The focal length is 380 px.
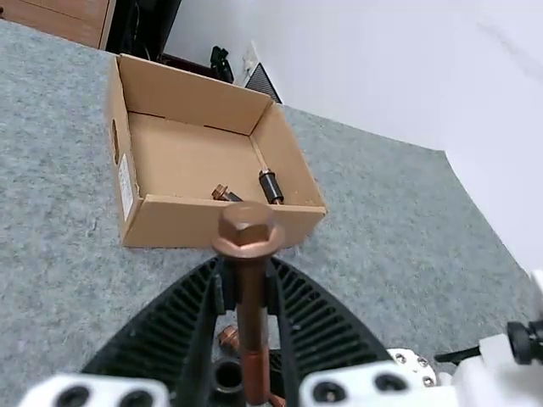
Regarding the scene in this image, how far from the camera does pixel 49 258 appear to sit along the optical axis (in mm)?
301

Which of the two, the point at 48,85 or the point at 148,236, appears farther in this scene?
the point at 48,85

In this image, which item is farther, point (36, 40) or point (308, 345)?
point (36, 40)

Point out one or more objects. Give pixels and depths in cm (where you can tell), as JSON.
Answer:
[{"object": "white wall", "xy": [356, 52], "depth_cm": 94.9}, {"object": "copper hex-head bolt", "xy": [245, 231]}]

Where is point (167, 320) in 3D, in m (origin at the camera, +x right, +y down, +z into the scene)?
(-0.023, 0.030, 0.096)

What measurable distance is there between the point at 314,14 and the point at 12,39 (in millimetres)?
861

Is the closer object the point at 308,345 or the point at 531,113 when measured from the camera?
the point at 308,345

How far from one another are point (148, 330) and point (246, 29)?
150.3cm

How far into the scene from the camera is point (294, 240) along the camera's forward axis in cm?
40.4

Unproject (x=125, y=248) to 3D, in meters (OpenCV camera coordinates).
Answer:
(-0.118, 0.044, 0.334)

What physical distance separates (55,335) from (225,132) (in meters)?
0.314

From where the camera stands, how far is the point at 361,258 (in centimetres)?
45.8

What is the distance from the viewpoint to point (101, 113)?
0.437 m

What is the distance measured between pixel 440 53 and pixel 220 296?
2.664ft

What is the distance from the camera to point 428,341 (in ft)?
1.343

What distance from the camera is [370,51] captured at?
0.916 meters

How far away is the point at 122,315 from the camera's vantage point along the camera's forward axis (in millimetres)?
295

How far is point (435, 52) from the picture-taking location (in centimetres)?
77.7
